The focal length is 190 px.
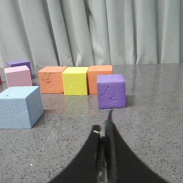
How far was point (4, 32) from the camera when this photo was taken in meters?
0.775

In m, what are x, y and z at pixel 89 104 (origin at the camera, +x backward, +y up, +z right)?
(-0.423, -0.029, -0.005)

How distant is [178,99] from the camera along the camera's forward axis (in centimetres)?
41.6

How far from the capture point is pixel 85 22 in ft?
2.385

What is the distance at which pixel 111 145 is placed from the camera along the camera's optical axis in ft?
0.288

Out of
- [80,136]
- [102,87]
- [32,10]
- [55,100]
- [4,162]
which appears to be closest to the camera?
[4,162]

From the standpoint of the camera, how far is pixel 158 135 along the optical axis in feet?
0.967

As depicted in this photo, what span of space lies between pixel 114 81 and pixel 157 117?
10.7cm

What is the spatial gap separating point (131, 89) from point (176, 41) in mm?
363

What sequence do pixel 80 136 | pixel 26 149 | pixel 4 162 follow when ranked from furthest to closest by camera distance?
1. pixel 80 136
2. pixel 26 149
3. pixel 4 162

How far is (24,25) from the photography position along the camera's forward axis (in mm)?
746

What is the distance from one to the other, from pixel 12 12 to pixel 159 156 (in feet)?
2.467

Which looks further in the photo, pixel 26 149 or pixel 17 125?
pixel 17 125

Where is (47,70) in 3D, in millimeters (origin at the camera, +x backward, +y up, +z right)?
(-491, 54, -113)

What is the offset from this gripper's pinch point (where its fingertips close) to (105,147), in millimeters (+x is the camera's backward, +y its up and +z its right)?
(21, 1, -2)

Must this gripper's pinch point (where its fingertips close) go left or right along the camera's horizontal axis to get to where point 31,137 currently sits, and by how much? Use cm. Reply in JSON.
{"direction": "left", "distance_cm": 10.7}

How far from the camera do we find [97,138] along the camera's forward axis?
0.094 meters

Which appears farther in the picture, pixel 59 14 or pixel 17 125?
pixel 59 14

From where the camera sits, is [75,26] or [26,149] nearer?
[26,149]

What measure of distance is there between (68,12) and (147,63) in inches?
14.66

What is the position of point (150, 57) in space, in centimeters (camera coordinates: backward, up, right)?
(-74.1, 13.8, 23.5)

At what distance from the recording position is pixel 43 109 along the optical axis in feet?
1.308

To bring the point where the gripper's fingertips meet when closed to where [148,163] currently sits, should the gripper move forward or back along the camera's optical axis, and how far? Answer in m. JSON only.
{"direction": "forward", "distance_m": 0.125}

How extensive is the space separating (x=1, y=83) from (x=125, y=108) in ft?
1.360

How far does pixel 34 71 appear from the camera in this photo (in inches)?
28.70

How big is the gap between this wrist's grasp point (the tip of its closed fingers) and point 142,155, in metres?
0.163

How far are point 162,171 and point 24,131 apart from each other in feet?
0.766
